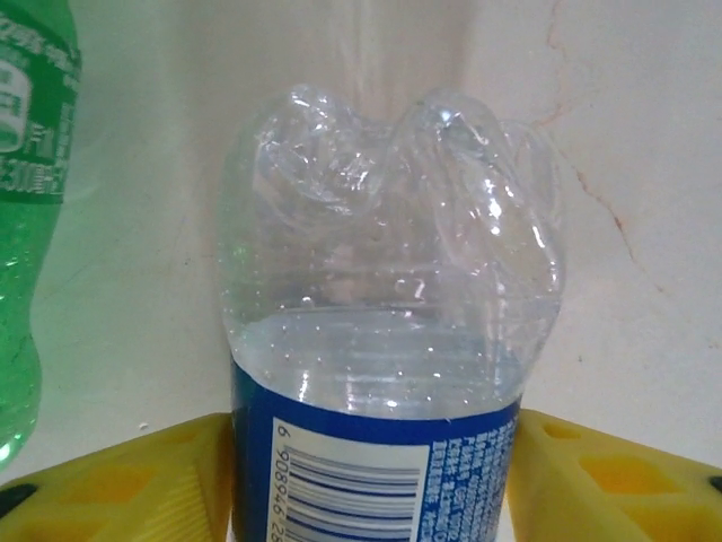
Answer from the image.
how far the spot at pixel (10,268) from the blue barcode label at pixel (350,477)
Approx. 7.3 cm

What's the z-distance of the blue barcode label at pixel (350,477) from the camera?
Approx. 6.8 cm

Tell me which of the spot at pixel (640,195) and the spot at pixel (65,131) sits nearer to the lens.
The spot at pixel (65,131)

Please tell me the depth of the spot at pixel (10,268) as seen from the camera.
Approx. 8.2 cm

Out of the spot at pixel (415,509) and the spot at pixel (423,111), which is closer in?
The spot at pixel (415,509)

